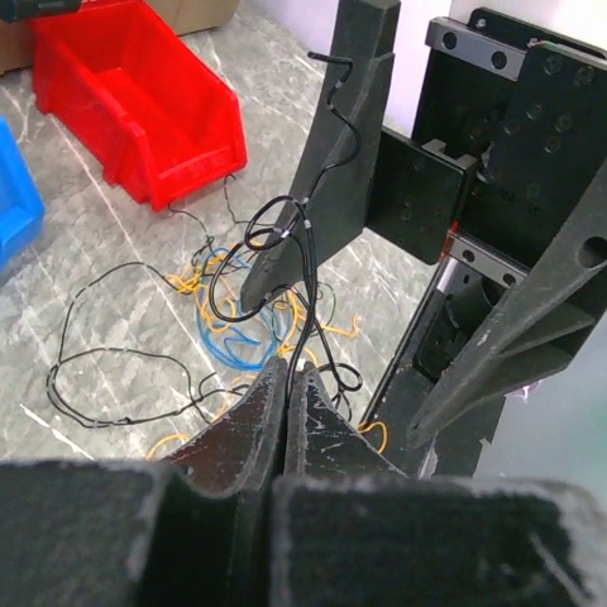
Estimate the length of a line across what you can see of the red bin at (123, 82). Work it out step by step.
Physical size ≈ 12.9 cm
Edge pixels: (84, 143), (187, 49)
Size in the image = √((187 - 84)² + (143 - 49)²) = 139 px
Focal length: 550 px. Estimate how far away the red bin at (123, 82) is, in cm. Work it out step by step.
Distance = focal length × physical size / size in the image = 550 × 12.9 / 139 = 51.0 cm
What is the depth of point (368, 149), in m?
0.211
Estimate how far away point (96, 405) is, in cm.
38.9
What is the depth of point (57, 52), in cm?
42.9
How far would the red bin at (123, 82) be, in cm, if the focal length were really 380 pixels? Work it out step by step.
Distance = focal length × physical size / size in the image = 380 × 12.9 / 139 = 35.3 cm
